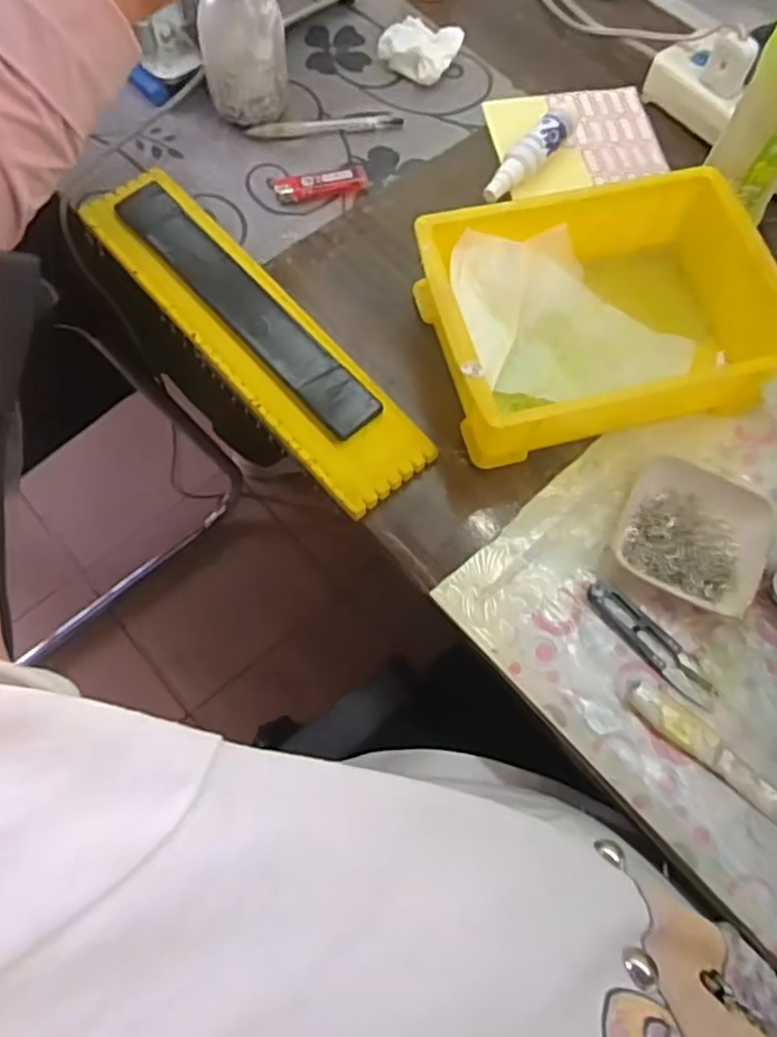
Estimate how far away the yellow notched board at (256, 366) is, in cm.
52.1
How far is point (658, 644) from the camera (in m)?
0.458
